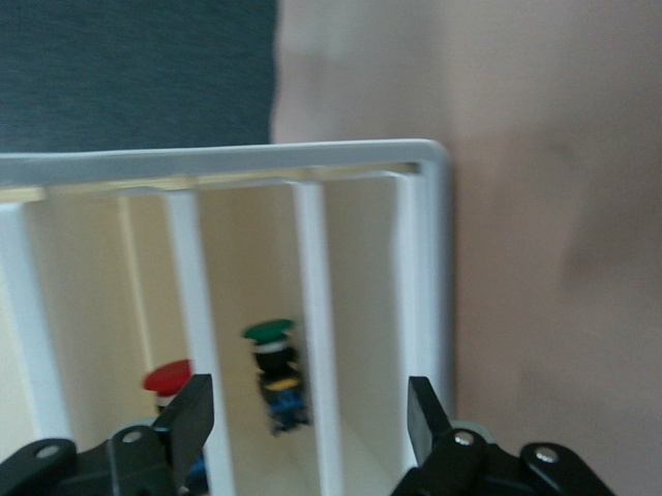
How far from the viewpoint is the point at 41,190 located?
183 mm

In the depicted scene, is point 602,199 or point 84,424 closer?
point 602,199

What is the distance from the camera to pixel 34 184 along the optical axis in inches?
6.68

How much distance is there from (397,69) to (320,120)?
0.15m

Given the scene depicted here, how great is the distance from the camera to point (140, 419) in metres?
0.33

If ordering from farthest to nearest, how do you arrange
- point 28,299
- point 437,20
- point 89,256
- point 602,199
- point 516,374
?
point 89,256, point 437,20, point 516,374, point 28,299, point 602,199

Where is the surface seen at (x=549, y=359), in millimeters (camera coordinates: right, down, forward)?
(103, 51, 191)

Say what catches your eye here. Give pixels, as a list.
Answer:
- button [169,380]

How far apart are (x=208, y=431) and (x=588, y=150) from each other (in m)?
0.19

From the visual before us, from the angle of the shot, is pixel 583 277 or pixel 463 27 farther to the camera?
pixel 463 27

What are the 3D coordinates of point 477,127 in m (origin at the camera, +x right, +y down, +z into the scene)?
(0.077, -0.068, 0.216)

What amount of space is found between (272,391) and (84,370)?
11.9 cm

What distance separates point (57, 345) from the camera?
0.634 ft

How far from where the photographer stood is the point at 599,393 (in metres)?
0.17

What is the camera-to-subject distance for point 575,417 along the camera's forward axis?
0.18 m

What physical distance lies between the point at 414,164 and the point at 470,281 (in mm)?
78

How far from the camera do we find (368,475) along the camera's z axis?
33.3cm

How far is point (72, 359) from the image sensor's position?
0.21 meters
